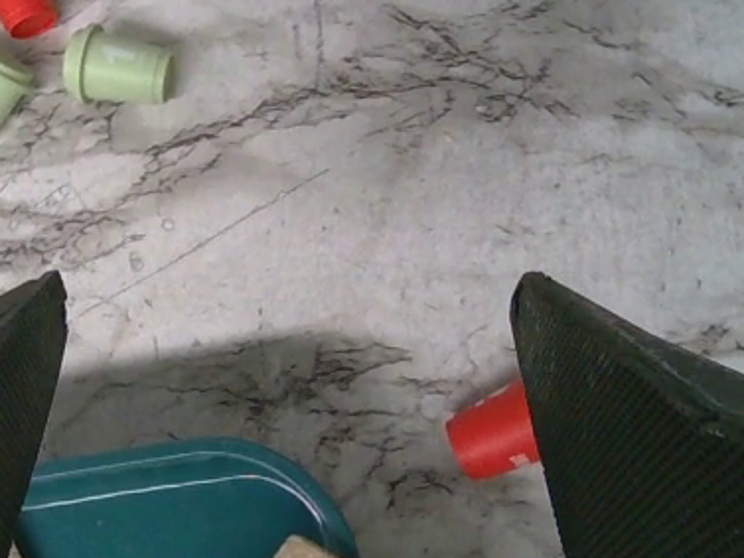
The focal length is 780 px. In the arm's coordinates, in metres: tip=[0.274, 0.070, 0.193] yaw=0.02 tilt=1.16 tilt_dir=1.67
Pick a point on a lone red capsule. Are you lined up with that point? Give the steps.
Lone red capsule: pixel (494, 430)
Going straight down, the gripper lands at: (363, 368)
Error right in the image ≈ 0.050 m
Error up in the image ≈ -0.024 m
Image right, in the arm's axes = (cos(yaw), sin(yaw)) = (cos(0.02), sin(0.02)) = (1.000, 0.020)
Image up, in the arm's axes = (-sin(yaw), cos(yaw)) = (-0.020, 1.000)
Move = error right · image right + error up · image up = 0.050 · (1.000, 0.020) + (-0.024) · (-0.020, 1.000) = (0.050, -0.023) m
New position = tip + move = (0.274, 0.070) + (0.050, -0.023) = (0.324, 0.047) m
Length of the move = √(0.050² + (-0.023)²) = 0.055 m
Lined up (within 0.02 m)? 0.055 ≥ 0.02, so no
